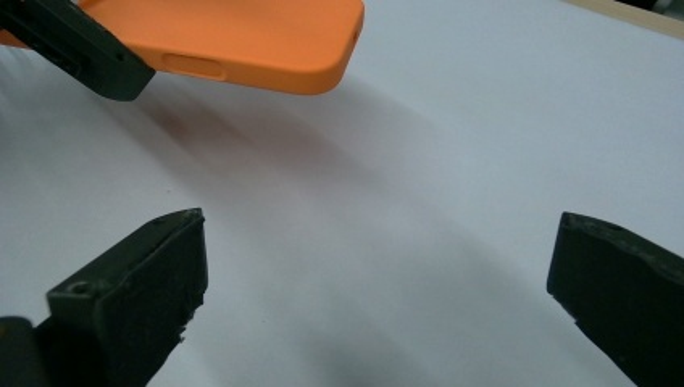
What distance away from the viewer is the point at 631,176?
0.192m

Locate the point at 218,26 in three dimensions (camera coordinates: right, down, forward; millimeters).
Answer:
(-51, -69, 144)

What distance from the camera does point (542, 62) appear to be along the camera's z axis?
261 mm

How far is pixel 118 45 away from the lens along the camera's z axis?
0.428ft

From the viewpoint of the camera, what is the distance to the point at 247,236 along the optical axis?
175mm

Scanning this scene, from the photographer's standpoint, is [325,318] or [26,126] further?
[26,126]

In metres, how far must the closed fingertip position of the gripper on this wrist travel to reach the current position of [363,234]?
0.063

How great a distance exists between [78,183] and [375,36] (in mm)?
233

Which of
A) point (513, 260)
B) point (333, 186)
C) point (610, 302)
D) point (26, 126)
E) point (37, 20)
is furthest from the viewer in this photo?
point (26, 126)

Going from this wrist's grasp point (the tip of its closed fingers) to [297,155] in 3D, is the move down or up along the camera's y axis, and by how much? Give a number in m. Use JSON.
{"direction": "up", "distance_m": 0.029}

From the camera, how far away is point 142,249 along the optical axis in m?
0.064

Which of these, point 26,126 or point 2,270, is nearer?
point 2,270

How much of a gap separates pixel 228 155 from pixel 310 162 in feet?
0.163

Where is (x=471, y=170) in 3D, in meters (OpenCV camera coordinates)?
(0.073, -0.013, 0.198)

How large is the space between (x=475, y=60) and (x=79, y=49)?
0.243 m

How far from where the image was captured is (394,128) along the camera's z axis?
0.220m

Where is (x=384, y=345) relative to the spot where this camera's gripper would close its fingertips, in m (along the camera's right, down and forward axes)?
(0.008, 0.055, 0.030)

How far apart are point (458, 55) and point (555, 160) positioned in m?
0.114

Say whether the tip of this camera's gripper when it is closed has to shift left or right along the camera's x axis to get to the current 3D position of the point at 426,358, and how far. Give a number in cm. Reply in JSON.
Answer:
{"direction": "right", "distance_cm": 2.5}

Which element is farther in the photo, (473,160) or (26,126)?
(26,126)

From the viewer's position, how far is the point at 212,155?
20.9 centimetres

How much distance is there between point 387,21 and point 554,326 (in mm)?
261

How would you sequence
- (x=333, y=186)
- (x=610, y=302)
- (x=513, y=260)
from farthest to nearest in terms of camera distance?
(x=333, y=186) > (x=513, y=260) > (x=610, y=302)

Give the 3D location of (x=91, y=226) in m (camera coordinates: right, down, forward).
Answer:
(-0.130, 0.017, 0.180)

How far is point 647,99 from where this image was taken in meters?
0.232

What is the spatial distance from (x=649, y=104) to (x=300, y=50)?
0.238 m

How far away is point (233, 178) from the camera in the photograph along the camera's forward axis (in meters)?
0.198
